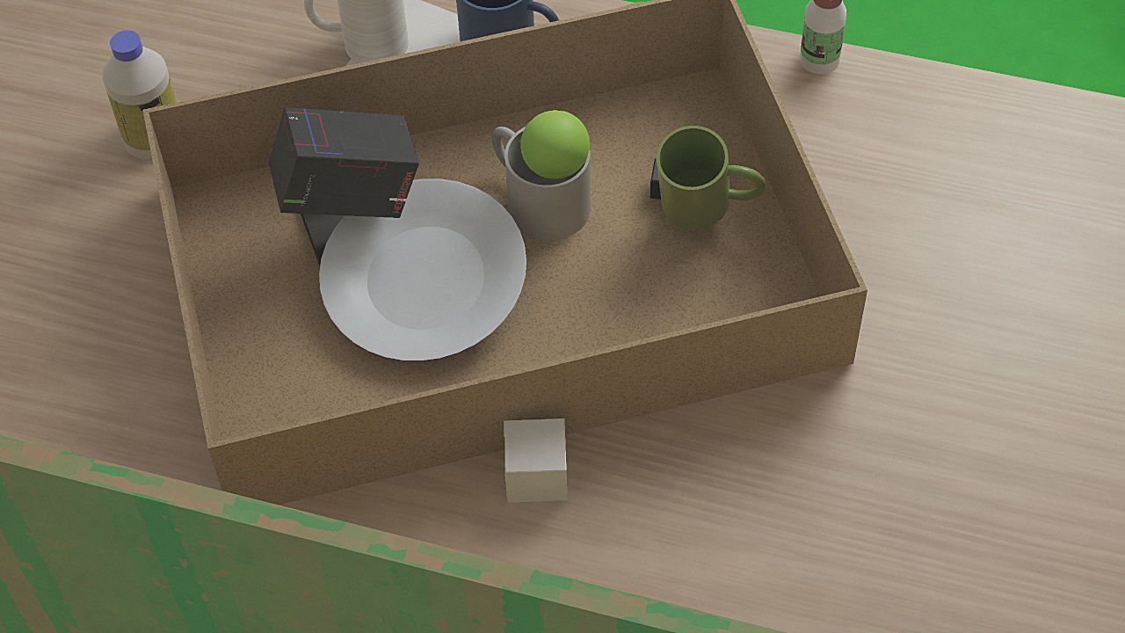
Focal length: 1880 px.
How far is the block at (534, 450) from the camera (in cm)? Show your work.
Actual size ≈ 7.5 cm
Edge pixels: (533, 419), (536, 501)
Apparent size = sqrt((536 - 533)^2 + (501 - 419)^2) = 82 px
Depth = focal length * actual size / apparent size = 1880 * 7.5 / 82 = 172.0 cm
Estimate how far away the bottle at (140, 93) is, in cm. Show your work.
Actual size ≈ 6.2 cm
Edge pixels: (111, 103), (170, 84)
Apparent size = sqrt((170 - 111)^2 + (103 - 84)^2) = 62 px
Depth = focal length * actual size / apparent size = 1880 * 6.2 / 62 = 188.0 cm
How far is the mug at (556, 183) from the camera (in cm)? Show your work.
Actual size ≈ 8.1 cm
Edge pixels: (506, 183), (590, 183)
Apparent size = 590 - 506 = 84 px
Depth = focal length * actual size / apparent size = 1880 * 8.1 / 84 = 181.3 cm
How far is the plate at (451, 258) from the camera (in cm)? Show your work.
Actual size ≈ 20.1 cm
Edge pixels: (332, 319), (516, 225)
Apparent size = sqrt((516 - 332)^2 + (319 - 225)^2) = 207 px
Depth = focal length * actual size / apparent size = 1880 * 20.1 / 207 = 182.6 cm
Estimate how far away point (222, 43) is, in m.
2.049
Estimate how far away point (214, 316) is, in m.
1.837
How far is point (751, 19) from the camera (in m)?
3.148
